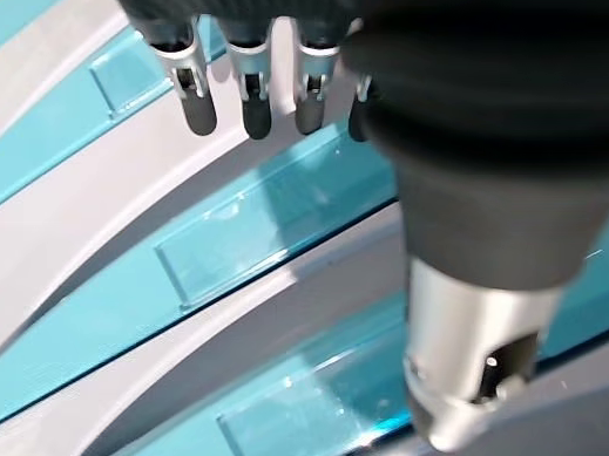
I want to know how far point 13,189 is from the camera. Round it.
Depth: 23 centimeters.
Which is the far one, point 7,271 or point 268,351?
It's point 7,271.
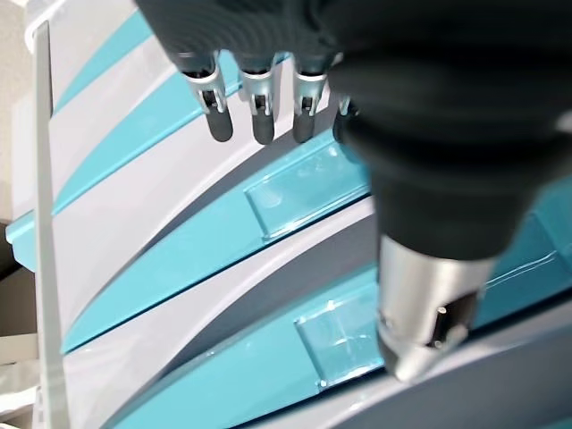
I want to know how far point 330,174 is from the camera. Round it.
Depth: 18 centimeters.
Which is the far one, point 356,255 or point 96,333?
It's point 96,333.
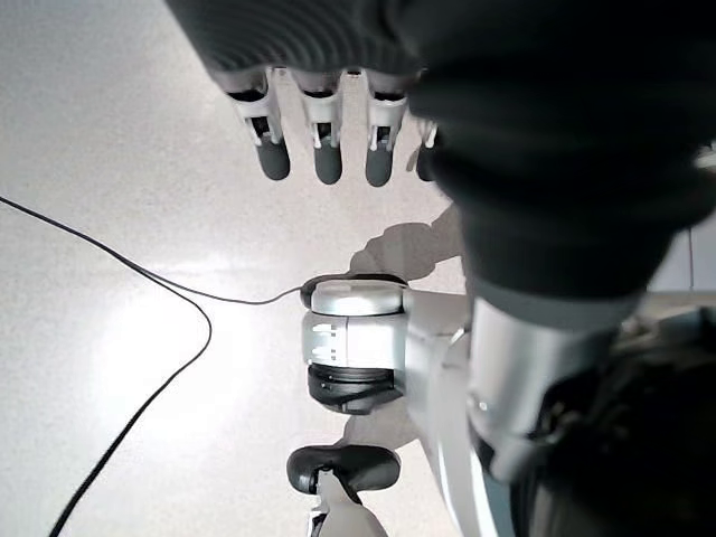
I want to know how far point 360,100 is from the camera. Round it.
Depth: 67 centimeters.
